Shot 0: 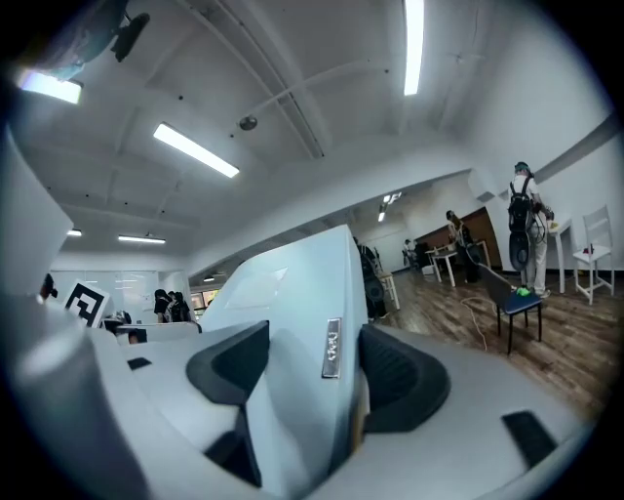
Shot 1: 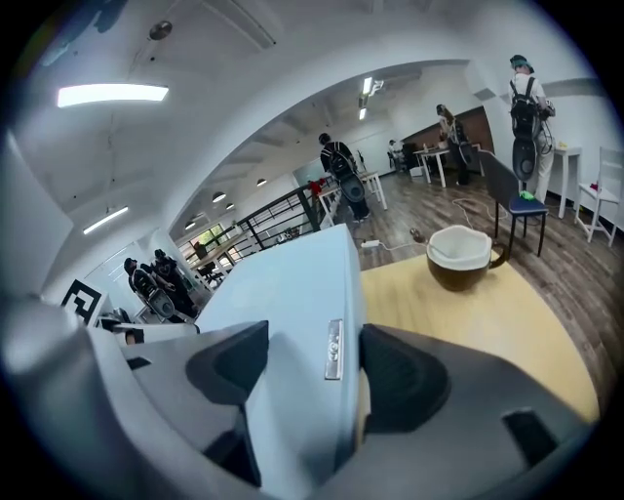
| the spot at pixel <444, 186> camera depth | 2.42 metres |
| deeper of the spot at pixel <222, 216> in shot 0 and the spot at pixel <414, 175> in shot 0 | the spot at pixel <222, 216> in shot 0 |
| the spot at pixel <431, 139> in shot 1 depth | 3.53 metres |
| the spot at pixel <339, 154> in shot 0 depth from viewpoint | 2.79 metres |
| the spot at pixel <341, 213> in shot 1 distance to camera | 3.80 metres |
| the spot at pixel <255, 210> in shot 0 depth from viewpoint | 3.43 metres |
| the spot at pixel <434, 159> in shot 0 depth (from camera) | 2.11 metres |
